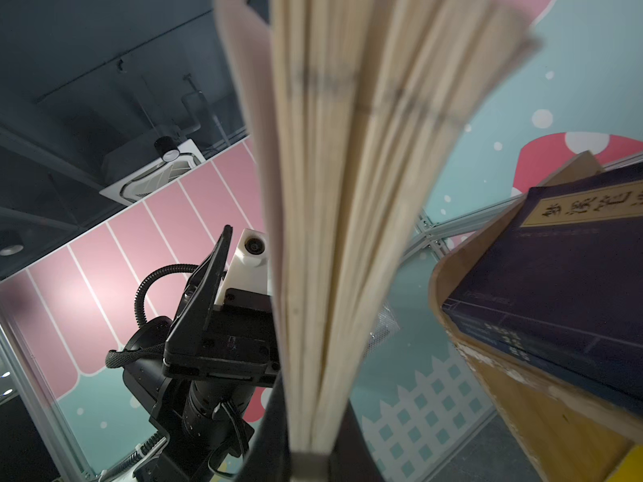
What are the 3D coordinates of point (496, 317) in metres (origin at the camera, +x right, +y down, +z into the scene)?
(0.108, 0.044, 0.172)

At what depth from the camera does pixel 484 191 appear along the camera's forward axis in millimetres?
568

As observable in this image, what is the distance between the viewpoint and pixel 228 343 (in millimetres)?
190

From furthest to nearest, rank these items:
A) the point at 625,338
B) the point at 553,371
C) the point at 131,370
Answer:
the point at 131,370, the point at 553,371, the point at 625,338

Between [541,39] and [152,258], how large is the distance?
861mm

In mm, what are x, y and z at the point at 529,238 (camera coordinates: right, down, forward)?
(154, -2, 207)

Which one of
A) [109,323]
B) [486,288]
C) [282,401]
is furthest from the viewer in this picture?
[109,323]

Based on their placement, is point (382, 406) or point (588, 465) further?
point (382, 406)

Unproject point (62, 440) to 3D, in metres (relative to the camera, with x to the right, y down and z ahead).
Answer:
(-0.594, 0.428, 0.607)

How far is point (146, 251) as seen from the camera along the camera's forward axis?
695 mm

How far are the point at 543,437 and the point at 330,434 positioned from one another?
264 millimetres

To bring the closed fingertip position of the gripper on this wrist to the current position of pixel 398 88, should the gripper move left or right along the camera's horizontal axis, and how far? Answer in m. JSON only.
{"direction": "right", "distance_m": 0.019}

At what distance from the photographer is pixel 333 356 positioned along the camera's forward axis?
2.47 inches

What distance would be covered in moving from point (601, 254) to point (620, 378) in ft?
0.224

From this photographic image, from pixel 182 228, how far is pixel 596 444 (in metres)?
0.791

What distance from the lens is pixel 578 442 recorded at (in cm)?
23.3

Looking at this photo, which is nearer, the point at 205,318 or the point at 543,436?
the point at 205,318

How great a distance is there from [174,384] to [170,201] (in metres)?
0.597

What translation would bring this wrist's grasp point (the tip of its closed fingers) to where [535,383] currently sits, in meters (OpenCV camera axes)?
(0.126, 0.028, 0.065)

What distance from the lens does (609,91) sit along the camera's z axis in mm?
335

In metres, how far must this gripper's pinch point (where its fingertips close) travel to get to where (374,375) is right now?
0.719

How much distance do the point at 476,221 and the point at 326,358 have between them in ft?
2.108

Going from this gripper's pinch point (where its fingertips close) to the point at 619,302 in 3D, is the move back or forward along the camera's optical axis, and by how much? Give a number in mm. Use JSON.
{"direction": "forward", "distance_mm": 28}

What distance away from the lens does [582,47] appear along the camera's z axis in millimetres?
332

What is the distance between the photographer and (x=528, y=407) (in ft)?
0.762

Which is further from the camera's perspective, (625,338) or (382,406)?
(382,406)

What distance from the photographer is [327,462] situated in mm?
66
